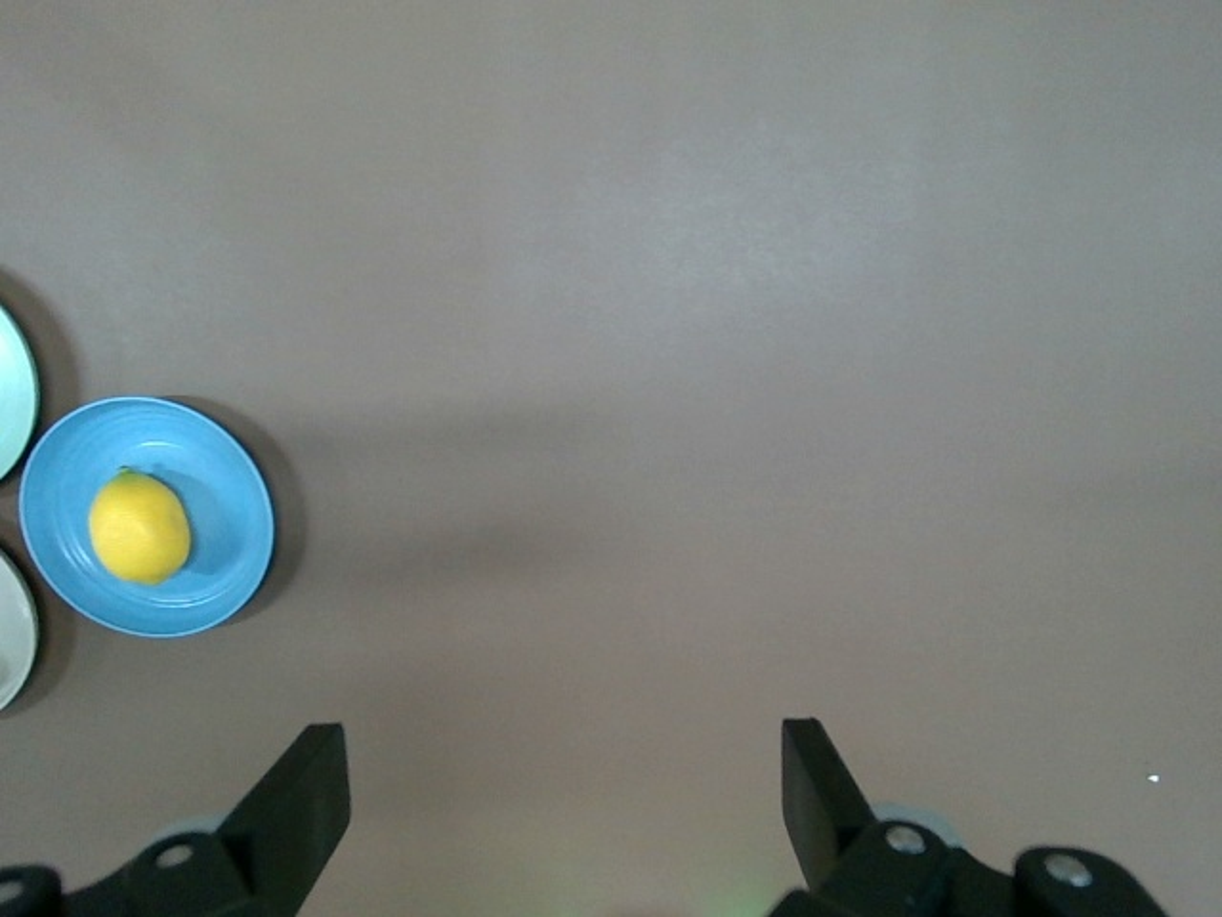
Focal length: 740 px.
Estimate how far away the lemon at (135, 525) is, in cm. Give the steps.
Real size ≈ 8.1 cm
Opposite edges: (99, 490), (178, 568)
Size in pixels = √((178 - 99)² + (568 - 490)²) = 111 px
Distance from the camera = focal length × real size / size in pixels = 740 × 8.1 / 111 = 54.0 cm
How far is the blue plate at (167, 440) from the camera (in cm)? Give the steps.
Real size ≈ 19.6 cm
Opposite edges: (55, 426), (237, 608)
Size in pixels = √((237 - 55)² + (608 - 426)²) = 257 px
Distance from the camera = focal length × real size / size in pixels = 740 × 19.6 / 257 = 56.4 cm
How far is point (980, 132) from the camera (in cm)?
55.7
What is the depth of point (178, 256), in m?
0.567
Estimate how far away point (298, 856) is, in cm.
12.5
